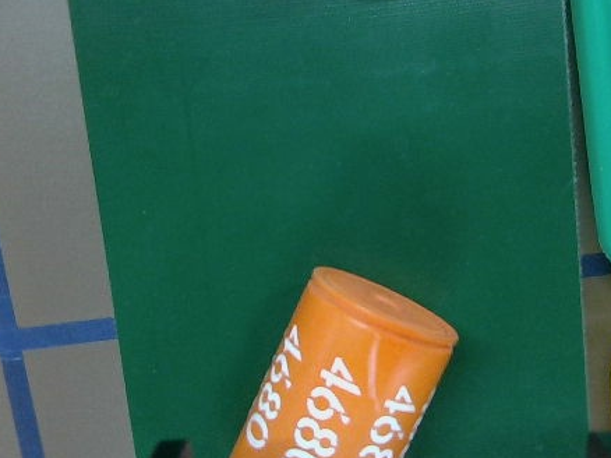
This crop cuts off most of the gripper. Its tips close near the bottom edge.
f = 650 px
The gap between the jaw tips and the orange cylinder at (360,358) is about 2 centimetres.
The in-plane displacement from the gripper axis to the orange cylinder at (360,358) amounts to 1 centimetre to the left and 2 centimetres up.
